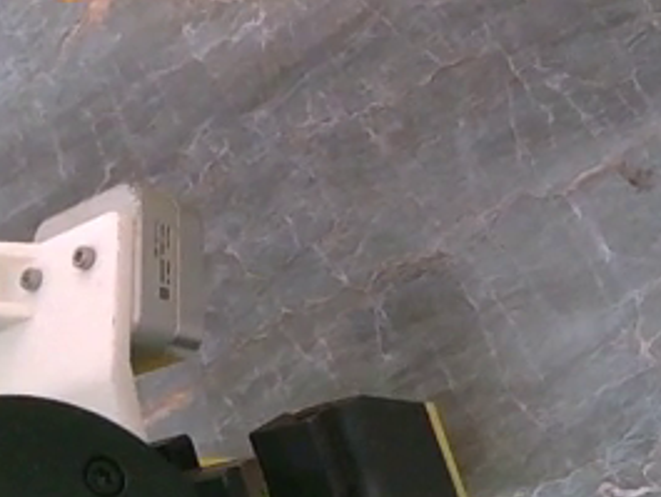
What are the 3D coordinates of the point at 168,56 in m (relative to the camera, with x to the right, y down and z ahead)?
(-0.064, -0.076, 0.384)

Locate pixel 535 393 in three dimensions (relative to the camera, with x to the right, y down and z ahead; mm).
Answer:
(62, 43, 295)

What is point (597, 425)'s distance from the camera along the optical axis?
0.285 metres

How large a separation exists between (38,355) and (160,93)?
0.171 metres

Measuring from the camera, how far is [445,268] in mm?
314

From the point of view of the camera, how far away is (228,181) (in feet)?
1.191

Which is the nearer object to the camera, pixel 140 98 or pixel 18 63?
pixel 140 98

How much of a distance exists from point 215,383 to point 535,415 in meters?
0.119

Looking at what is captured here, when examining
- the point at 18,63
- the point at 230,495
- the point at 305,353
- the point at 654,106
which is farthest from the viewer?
the point at 18,63

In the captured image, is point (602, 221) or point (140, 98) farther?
point (140, 98)

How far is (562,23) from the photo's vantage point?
302 millimetres

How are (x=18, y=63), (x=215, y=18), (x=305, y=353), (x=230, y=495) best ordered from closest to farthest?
1. (x=230, y=495)
2. (x=305, y=353)
3. (x=215, y=18)
4. (x=18, y=63)

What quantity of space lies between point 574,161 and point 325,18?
109mm

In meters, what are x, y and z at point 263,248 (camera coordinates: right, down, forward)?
(-0.024, -0.001, 0.352)

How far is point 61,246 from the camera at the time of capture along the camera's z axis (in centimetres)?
24.3

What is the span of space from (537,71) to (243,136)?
0.114 meters

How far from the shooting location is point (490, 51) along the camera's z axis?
1.028 feet

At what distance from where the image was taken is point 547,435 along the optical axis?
29.2cm

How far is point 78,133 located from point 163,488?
278 millimetres

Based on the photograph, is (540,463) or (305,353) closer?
(540,463)

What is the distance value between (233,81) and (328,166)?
0.056 m

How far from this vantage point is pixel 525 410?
0.972ft

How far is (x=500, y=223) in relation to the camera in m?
0.306
